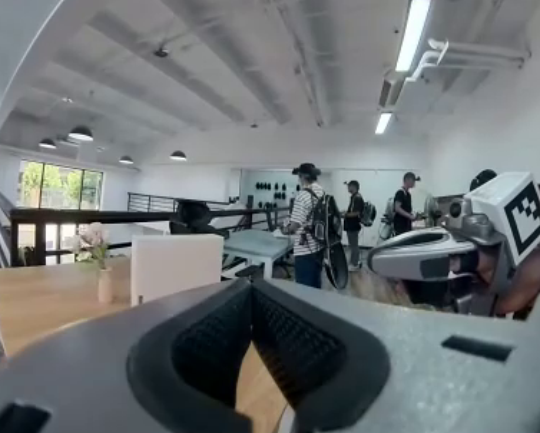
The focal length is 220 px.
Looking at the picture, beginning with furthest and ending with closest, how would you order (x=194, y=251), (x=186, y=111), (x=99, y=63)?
(x=186, y=111), (x=99, y=63), (x=194, y=251)

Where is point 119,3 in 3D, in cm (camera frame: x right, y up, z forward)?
(-202.7, 284.7, 161.8)

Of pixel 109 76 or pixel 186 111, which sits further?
pixel 186 111

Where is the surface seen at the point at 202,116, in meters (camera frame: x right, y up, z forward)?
(-2.051, 3.034, 5.919)

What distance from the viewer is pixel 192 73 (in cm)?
372.5

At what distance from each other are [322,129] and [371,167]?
1.713 meters

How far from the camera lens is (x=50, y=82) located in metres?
2.849

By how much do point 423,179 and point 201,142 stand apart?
6.599 meters

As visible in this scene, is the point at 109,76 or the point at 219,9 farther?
the point at 109,76

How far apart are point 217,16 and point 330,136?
4427 millimetres

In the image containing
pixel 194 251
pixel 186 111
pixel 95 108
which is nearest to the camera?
pixel 194 251

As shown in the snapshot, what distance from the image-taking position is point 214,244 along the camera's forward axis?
602 millimetres

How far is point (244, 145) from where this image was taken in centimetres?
621.4

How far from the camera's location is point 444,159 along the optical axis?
14.772ft

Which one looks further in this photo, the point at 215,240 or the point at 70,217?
the point at 70,217

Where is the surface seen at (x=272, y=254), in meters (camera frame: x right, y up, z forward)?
(0.025, -0.312, 1.792)

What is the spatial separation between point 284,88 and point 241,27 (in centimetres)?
196.4

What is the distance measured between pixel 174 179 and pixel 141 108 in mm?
2407

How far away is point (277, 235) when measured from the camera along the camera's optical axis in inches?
103.85

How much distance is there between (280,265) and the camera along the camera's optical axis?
12.209 feet

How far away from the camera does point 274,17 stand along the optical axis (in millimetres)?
1945

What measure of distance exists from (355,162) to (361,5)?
165.81 inches

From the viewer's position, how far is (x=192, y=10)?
1.961m
